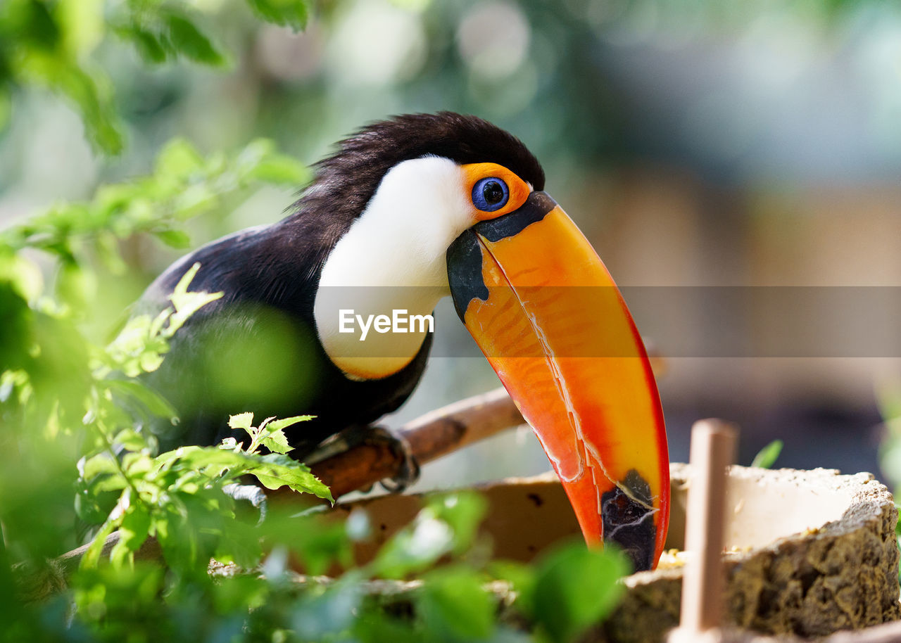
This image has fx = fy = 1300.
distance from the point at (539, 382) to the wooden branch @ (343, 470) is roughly 16 cm
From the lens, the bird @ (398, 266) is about 67 cm away.
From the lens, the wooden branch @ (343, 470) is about 74 cm away.
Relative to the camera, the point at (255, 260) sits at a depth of 67 cm.
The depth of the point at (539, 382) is 63 cm.
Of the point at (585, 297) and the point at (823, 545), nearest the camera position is the point at (823, 545).
